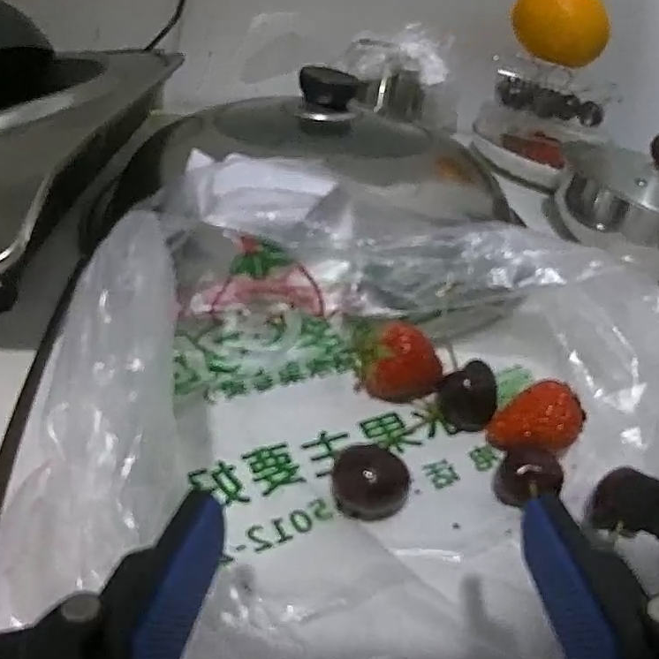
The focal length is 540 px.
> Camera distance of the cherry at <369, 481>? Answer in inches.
7.2
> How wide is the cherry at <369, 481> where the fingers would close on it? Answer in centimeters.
2.8
